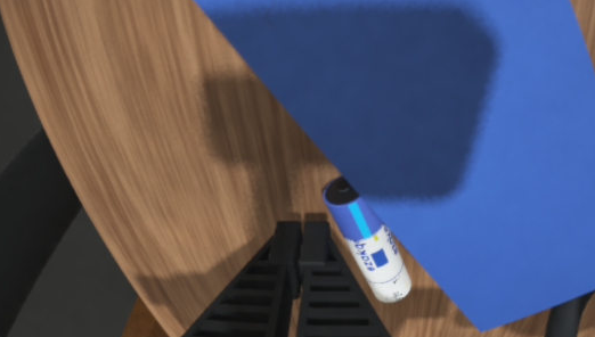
<question>is the battery @ (368,241) nearer to camera compared to point (534,325)</question>
<answer>Yes</answer>
<question>Say how far the block @ (423,77) is from the battery @ (368,241). [inches] Roughly is fine. Don't use digits.</question>
<answer>Three inches</answer>
<question>Which sits further from the lens, point (197,257) or the block @ (423,77)?</question>
<answer>Point (197,257)</answer>
<question>Which one is closer to the lens, point (179,224) or point (65,302), in this image?</question>
<answer>Point (179,224)</answer>
